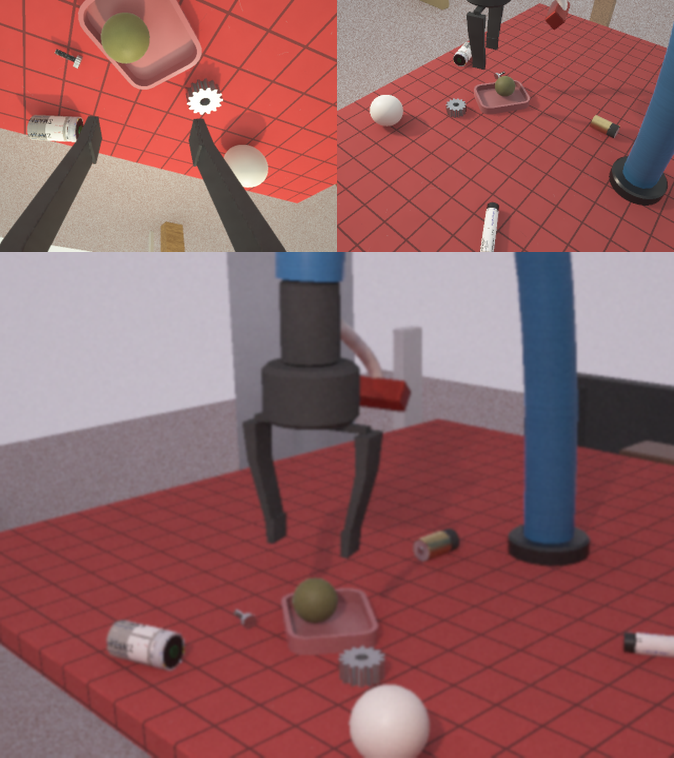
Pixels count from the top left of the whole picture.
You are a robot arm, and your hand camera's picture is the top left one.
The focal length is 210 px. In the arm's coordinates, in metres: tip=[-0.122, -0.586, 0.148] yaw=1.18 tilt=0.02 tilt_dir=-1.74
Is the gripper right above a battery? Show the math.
Battery: pixel (54, 128)
Going straight down, the gripper lands at: (149, 65)
Gap right in the picture ≈ -0.115 m
Gap up in the picture ≈ -0.080 m
Picture right, in the arm's axes = (cos(yaw), sin(yaw)) = (cos(1.18), sin(1.18)) = (0.381, 0.925)
Picture up, in the arm's axes = (-sin(yaw), cos(yaw)) = (-0.925, 0.381)
Move = gap right · picture right + gap up · picture up = -0.115 · (0.381, 0.925) + (-0.080) · (-0.925, 0.381) = (0.030, -0.137) m
Target = tip + move = (-0.122, -0.586) + (0.030, -0.137) = (-0.092, -0.723) m
Length of the move = √(0.030² + (-0.137)²) = 0.140 m
Lined up (within 0.02 m)? 0.140 ≥ 0.02, so no
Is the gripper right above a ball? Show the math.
Ball: pixel (125, 38)
Going straight down, the gripper lands at: (149, 65)
Gap right in the picture ≈ -0.019 m
Gap up in the picture ≈ 0.047 m
Picture right, in the arm's axes = (cos(yaw), sin(yaw)) = (cos(1.18), sin(1.18)) = (0.381, 0.925)
Picture up, in the arm's axes = (-sin(yaw), cos(yaw)) = (-0.925, 0.381)
Move = gap right · picture right + gap up · picture up = -0.019 · (0.381, 0.925) + 0.047 · (-0.925, 0.381) = (-0.051, 0.000) m
Target = tip + move = (-0.122, -0.586) + (-0.051, 0.000) = (-0.173, -0.586) m
Length of the move = √((-0.051)² + 0.000²) = 0.051 m
Lined up (within 0.02 m)? 0.051 ≥ 0.02, so no
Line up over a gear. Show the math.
Gear: pixel (201, 92)
Going straight down, the gripper lands at: (149, 65)
Gap right in the picture ≈ 0.058 m
Gap up in the picture ≈ -0.023 m
Picture right, in the arm's axes = (cos(yaw), sin(yaw)) = (cos(1.18), sin(1.18)) = (0.381, 0.925)
Picture up, in the arm's axes = (-sin(yaw), cos(yaw)) = (-0.925, 0.381)
Move = gap right · picture right + gap up · picture up = 0.058 · (0.381, 0.925) + (-0.023) · (-0.925, 0.381) = (0.043, 0.045) m
Target = tip + move = (-0.122, -0.586) + (0.043, 0.045) = (-0.079, -0.541) m
Length of the move = √(0.043² + 0.045²) = 0.062 m
Lined up before the move (within 0.02 m)? 0.062 ≥ 0.02, so no
